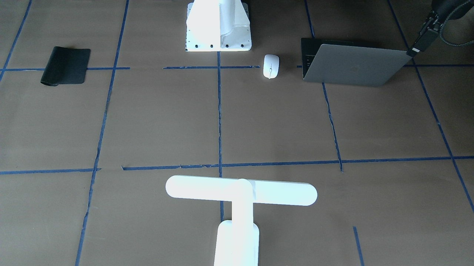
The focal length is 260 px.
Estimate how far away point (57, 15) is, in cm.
107.3
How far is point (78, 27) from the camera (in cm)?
105.5
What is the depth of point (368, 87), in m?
0.982
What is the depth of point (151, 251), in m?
0.726
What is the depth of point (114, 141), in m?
0.852
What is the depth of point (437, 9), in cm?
56.8
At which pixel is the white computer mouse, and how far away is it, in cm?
(270, 70), 97.3 cm
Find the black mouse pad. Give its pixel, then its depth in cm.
(78, 58), 98.3 cm
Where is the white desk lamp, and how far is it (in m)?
(237, 239), 0.425 m
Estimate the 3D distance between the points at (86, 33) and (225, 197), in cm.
97.4
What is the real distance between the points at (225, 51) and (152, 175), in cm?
55.6
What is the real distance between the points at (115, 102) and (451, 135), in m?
1.213
